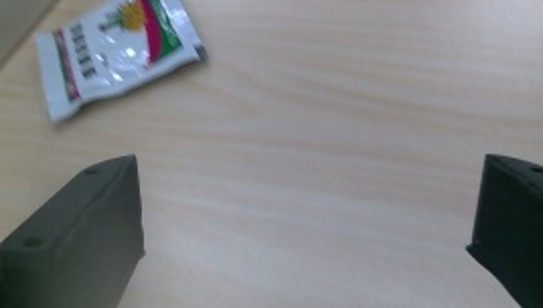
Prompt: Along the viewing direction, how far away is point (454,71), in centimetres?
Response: Point (454,71) is at a depth of 19.9 centimetres.

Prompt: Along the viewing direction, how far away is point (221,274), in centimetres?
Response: Point (221,274) is at a depth of 16.6 centimetres.

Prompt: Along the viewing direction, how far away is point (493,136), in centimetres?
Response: Point (493,136) is at a depth of 18.0 centimetres.

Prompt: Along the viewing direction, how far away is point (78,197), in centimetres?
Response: Point (78,197) is at a depth of 7.9 centimetres.

